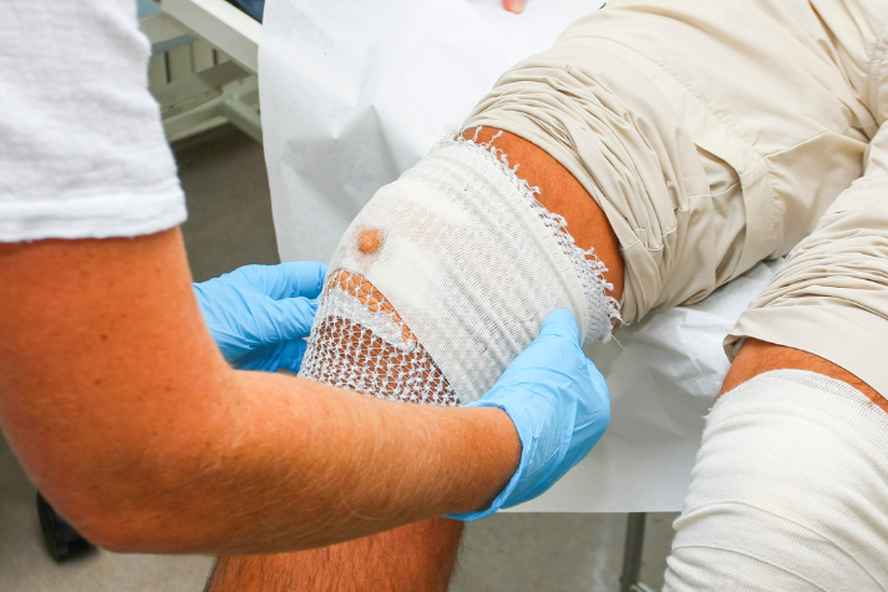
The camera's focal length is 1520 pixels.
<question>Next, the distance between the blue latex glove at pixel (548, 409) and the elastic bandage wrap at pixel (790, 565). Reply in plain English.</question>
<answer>About 16.9 cm.</answer>
